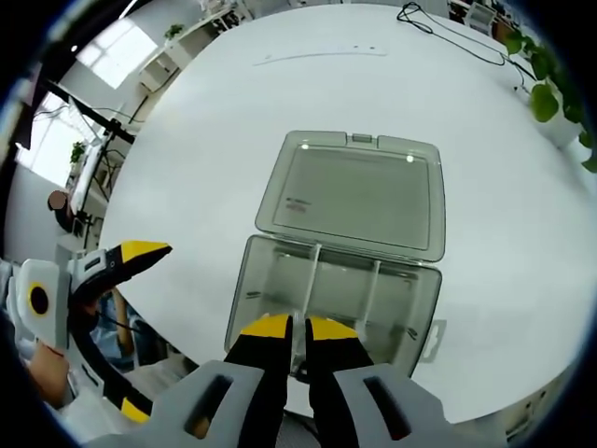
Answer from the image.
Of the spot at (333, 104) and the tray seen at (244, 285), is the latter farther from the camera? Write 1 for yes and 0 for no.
0

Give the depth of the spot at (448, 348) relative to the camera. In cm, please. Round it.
I'd estimate 13 cm.

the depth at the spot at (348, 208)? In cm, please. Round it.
It's about 17 cm away.

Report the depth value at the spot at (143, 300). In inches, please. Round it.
The depth is 10 in.

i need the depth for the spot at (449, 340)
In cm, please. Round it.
That's 13 cm.

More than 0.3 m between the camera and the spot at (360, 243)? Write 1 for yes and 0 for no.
0

